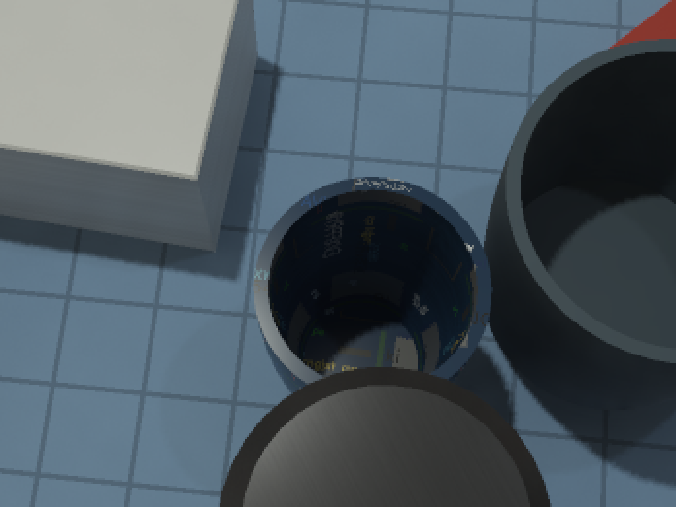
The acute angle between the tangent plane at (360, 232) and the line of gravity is 4 deg.
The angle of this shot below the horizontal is 70 deg.
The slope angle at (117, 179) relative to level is 90 deg.
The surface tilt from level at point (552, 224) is 0 deg.
